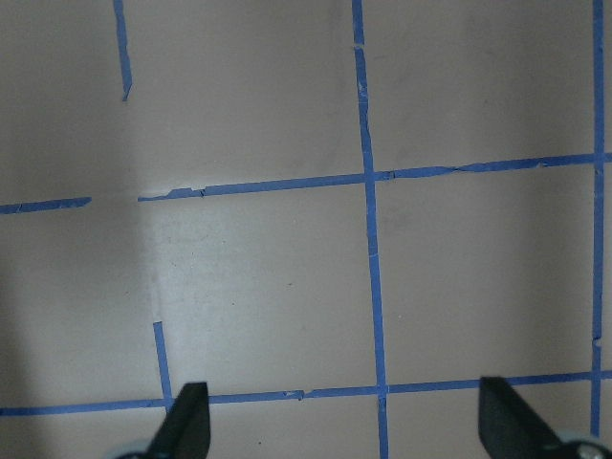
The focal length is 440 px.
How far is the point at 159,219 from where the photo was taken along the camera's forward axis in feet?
1.592

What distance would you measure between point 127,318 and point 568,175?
19.79 inches

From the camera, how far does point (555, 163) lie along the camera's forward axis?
0.462 m

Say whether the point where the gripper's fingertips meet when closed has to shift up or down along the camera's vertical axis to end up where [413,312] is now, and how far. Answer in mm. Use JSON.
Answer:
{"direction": "down", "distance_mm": 33}

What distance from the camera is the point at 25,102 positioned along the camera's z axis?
1.549 feet

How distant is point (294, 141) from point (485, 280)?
0.837ft

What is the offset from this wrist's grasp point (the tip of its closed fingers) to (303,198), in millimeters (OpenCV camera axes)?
(-16, -91, 317)

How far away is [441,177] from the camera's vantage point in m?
0.469

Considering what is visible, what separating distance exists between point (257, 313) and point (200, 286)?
0.070 m

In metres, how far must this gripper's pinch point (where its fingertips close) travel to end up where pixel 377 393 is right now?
0.374

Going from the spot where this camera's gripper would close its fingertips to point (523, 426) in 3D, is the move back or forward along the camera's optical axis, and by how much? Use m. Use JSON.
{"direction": "back", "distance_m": 0.046}

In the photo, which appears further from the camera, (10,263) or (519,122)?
(10,263)

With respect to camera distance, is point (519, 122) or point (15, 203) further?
point (15, 203)

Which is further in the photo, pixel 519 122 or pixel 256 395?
pixel 256 395

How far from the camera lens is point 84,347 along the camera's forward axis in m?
0.509

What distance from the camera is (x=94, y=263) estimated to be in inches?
19.47

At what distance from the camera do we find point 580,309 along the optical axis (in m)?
0.483

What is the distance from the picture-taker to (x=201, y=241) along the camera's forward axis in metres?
0.487

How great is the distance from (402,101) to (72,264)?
40.0 cm

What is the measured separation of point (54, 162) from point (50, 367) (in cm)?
23.7

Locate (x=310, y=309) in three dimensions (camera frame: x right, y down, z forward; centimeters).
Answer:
(0.3, 8.9, 49.4)

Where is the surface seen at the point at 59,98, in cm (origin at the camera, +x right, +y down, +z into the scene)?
(-26.3, -14.0, 47.0)

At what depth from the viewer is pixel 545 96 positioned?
17.85 inches

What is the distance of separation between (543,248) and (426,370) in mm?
184

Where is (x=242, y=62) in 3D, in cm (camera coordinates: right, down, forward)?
(-6.8, -17.2, 45.9)
